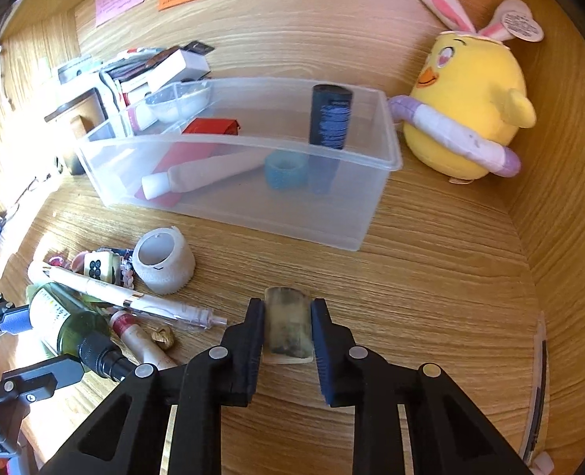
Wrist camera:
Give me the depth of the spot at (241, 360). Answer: Roughly 0.073 m.
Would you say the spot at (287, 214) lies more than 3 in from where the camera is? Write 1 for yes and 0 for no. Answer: 1
